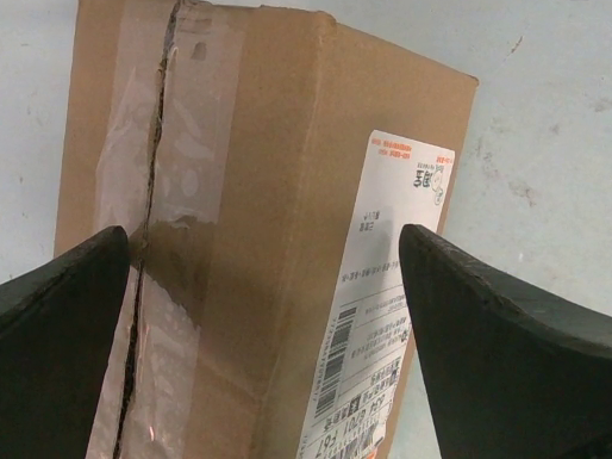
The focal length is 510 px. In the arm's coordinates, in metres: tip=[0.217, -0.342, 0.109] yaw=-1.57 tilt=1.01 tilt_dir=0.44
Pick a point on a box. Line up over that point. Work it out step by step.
Box: at (267, 130)
Spot straight below the gripper: (264, 234)
Offset right in the image ≈ 0.014 m
Offset up in the image ≈ 0.028 m
Image right, in the arm's axes = (cos(yaw), sin(yaw)) = (cos(-1.57), sin(-1.57)) = (0.001, -1.000)
Image up, in the arm's axes = (-sin(yaw), cos(yaw)) = (1.000, 0.001)
Move = offset right · image right + offset up · image up = 0.014 · (0.001, -1.000) + 0.028 · (1.000, 0.001) = (0.028, -0.014) m
Target = tip + move = (0.217, -0.342) + (0.028, -0.014) = (0.245, -0.356) m
Length of the move = √(0.028² + (-0.014)²) = 0.031 m
Already lined up (within 0.02 m)? 0.031 ≥ 0.02, so no
